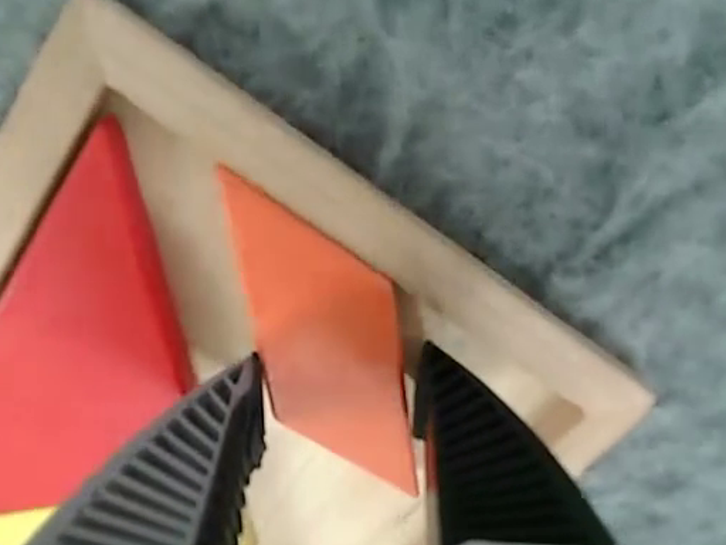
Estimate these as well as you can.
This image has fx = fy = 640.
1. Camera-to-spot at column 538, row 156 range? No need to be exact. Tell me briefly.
It's 112 millimetres away.
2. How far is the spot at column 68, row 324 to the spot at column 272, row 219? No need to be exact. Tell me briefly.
roughly 40 millimetres
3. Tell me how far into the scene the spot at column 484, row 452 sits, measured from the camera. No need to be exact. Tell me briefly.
It's about 92 millimetres away.
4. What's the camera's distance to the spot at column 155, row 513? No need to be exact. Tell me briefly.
It's roughly 83 millimetres from the lens.
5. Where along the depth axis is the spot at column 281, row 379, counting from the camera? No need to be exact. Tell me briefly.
The depth is 121 millimetres.
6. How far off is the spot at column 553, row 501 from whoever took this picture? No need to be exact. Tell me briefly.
It's roughly 82 millimetres from the lens.
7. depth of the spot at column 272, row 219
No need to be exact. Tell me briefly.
I'd estimate 106 millimetres.
